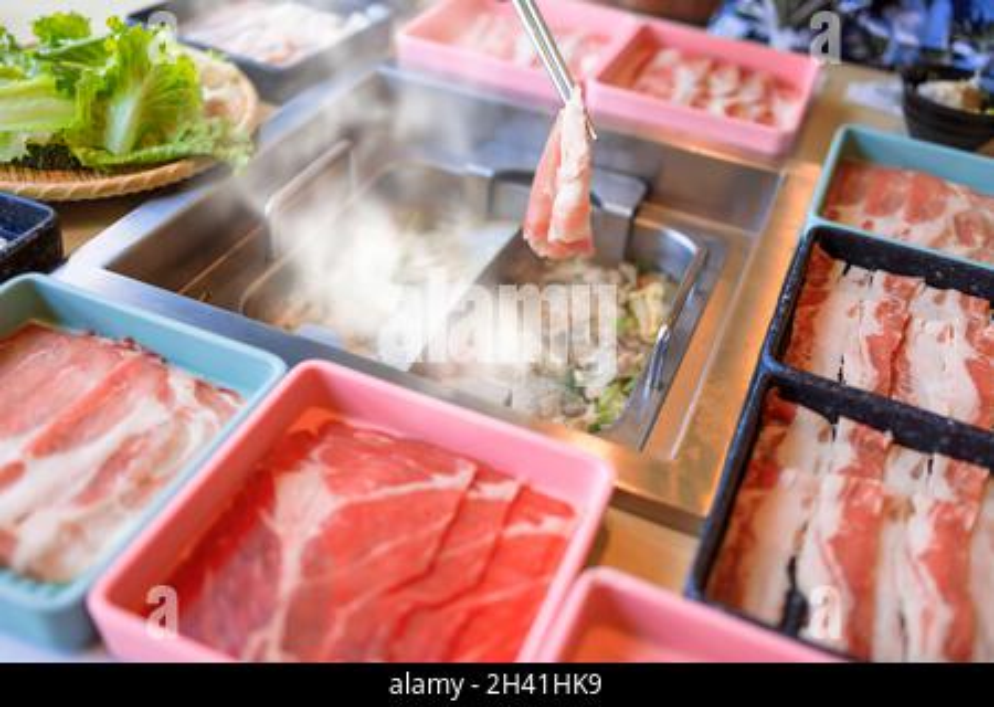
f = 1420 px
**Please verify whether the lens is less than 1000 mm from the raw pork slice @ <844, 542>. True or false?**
true

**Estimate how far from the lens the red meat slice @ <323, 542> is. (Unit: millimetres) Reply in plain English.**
The red meat slice @ <323, 542> sits about 543 mm away.

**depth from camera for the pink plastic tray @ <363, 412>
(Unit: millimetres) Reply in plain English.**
Roughly 594 mm from the viewpoint.

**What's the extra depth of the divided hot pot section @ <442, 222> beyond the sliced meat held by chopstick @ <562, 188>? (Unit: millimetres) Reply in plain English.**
Looks like 227 mm.

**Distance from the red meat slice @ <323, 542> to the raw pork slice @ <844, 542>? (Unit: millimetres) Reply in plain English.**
The distance is about 201 mm.

